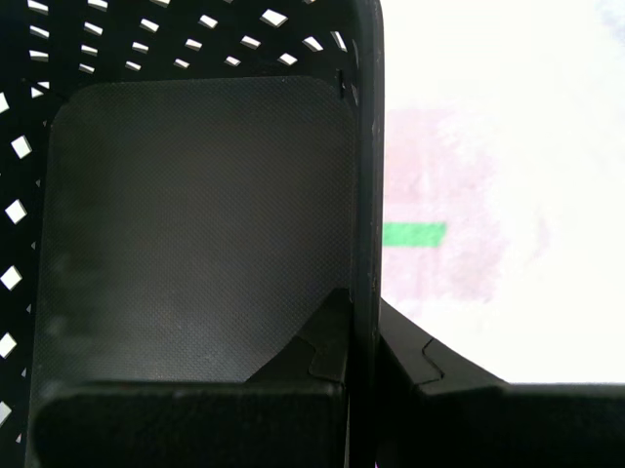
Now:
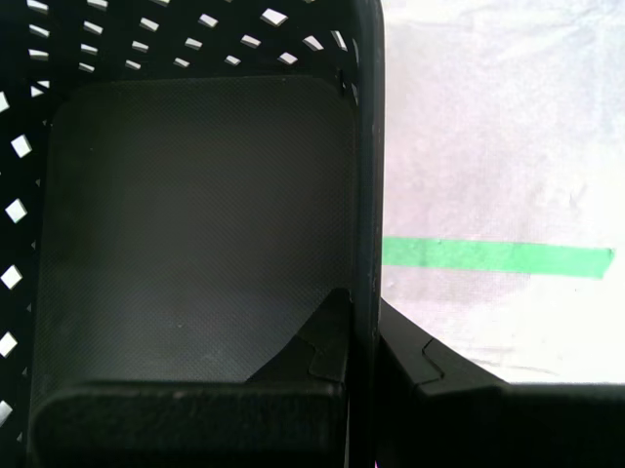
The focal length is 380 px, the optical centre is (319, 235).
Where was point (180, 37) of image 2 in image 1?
moved
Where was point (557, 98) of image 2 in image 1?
[391, 114]
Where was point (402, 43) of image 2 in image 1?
hidden
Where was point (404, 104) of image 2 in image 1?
hidden
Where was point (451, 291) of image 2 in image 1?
hidden
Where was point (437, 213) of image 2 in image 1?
hidden
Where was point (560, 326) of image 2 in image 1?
[407, 287]
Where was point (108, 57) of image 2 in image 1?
moved
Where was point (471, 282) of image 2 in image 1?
hidden
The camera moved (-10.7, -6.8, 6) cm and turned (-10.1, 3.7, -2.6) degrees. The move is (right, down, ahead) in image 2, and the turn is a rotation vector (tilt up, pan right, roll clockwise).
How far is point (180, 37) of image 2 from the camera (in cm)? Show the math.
Match in image 1: it moved, so can't triangulate
Estimated depth ≈ 15.7 cm
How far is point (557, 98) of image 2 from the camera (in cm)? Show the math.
Match in image 1: (391, 114)
Lens distortion: small
Corrected for the turn = (391, 114) rotated by (10.1, -3.7, 2.6) degrees = (378, 40)
Parallax in x = 378 - 557 = -179 px
Pixels from centre = 378 - 319 = 59 px
Depth = (focal length · move right - pixels from centre · move ahead) / parallax = (380 · (-10.7) - 59 · 6) / (-179) = (-4066 - 354) / (-179) = -4420 / (-179) = 24.7 cm
